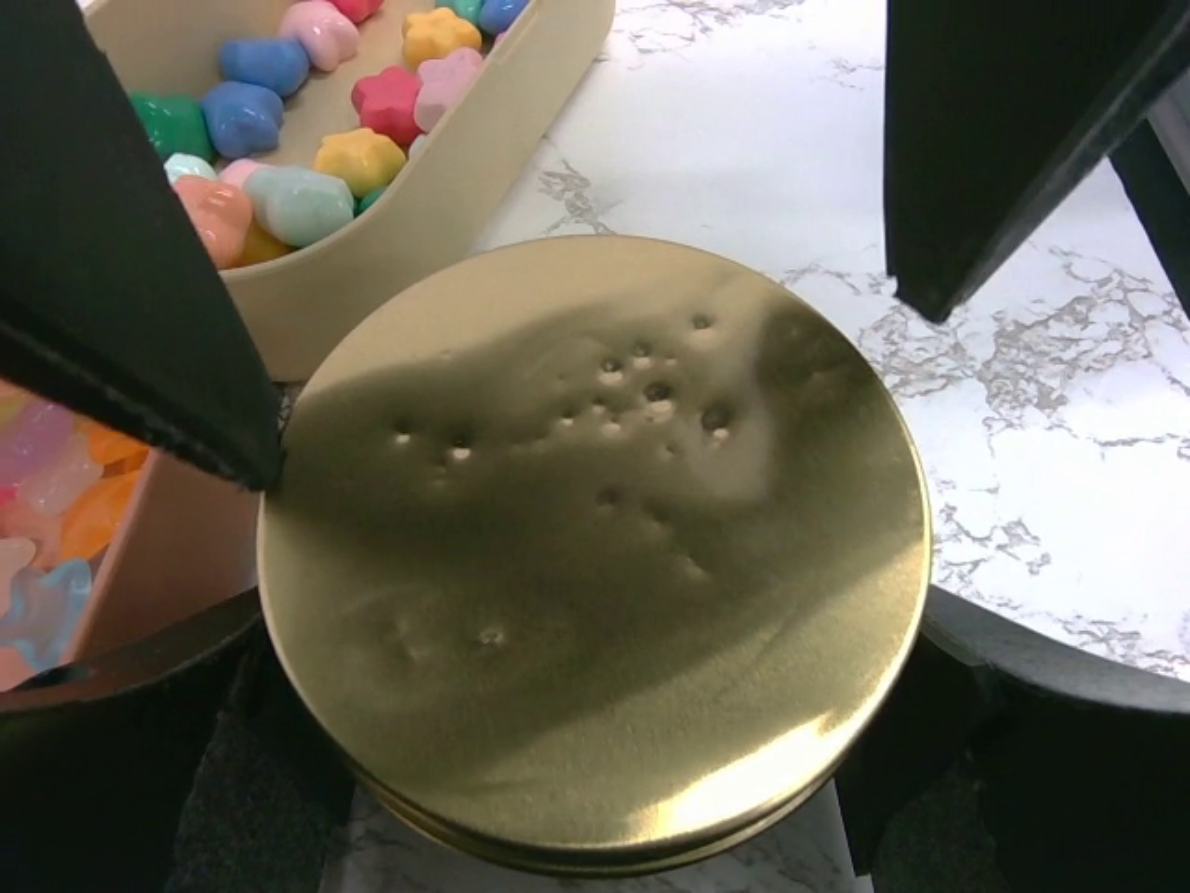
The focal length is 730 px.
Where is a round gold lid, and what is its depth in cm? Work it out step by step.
Pixel: (597, 519)
Opposite edges: (327, 731), (868, 369)
Size in pixels = √((868 - 327)² + (731 - 369)²) = 651 px
True size ≈ 7.7 cm
Distance = focal length × true size / size in pixels = 730 × 7.7 / 651 = 8.6 cm
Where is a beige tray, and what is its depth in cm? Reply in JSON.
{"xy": [300, 302], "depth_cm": 14.6}
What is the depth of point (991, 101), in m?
0.076
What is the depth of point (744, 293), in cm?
10.2
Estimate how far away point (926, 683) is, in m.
0.090
